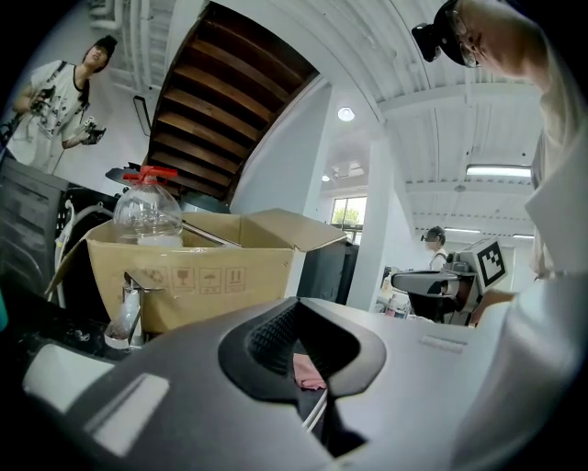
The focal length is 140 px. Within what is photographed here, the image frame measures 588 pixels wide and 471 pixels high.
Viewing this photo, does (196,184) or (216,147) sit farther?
(196,184)

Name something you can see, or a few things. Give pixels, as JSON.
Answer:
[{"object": "pale bar", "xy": [313, 410]}]

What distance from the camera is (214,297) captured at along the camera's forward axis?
291 millimetres

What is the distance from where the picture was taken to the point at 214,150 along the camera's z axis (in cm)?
142.8

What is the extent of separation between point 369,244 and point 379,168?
0.829 m

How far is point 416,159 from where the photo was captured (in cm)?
163.3

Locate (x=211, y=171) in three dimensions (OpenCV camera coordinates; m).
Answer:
(-1.141, -0.848, 1.638)

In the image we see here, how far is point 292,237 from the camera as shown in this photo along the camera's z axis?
1.595ft

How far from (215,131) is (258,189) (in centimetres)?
91.2

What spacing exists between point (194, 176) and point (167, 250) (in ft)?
6.435

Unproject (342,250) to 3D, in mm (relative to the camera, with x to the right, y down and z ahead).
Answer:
(414, 152, 1181)

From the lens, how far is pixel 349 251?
144.5 cm

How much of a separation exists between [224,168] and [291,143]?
1010 millimetres

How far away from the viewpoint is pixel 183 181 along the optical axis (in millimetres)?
1562

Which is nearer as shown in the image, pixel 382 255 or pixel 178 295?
pixel 178 295

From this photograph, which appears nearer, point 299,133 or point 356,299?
point 299,133

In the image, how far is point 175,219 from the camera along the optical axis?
1.245ft

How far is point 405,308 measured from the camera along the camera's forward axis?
2.449 feet
